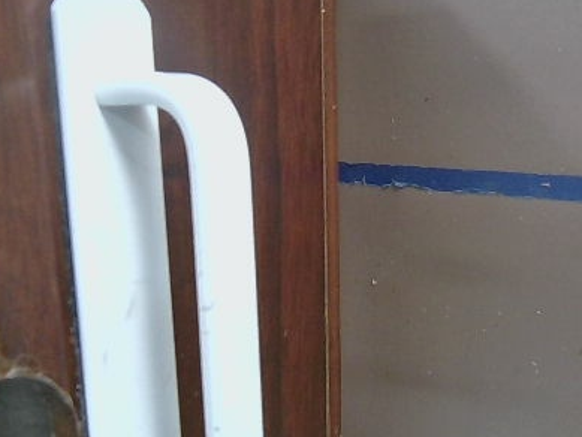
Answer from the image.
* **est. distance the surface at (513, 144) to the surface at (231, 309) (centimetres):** 15.4
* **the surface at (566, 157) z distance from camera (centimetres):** 26.1
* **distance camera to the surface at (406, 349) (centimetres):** 30.5
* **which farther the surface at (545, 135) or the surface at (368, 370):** surface at (368, 370)
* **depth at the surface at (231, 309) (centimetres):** 16.7
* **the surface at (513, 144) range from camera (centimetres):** 27.0
